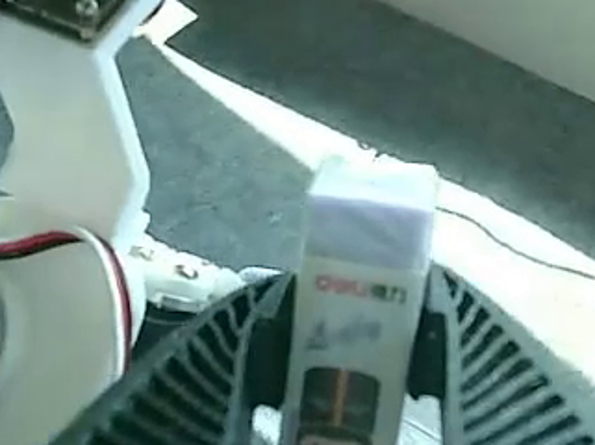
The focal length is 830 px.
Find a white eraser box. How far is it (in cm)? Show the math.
Location: (360, 247)
Edges: (287, 364), (407, 378)
Apparent size = √((407 - 287)² + (378 - 364)²) = 121 px
True size ≈ 1.7 cm
Distance from the camera = focal length × true size / apparent size = 830 × 1.7 / 121 = 11.7 cm
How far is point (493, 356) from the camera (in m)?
0.106
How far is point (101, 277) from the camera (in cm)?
15.5
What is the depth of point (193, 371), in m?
0.100
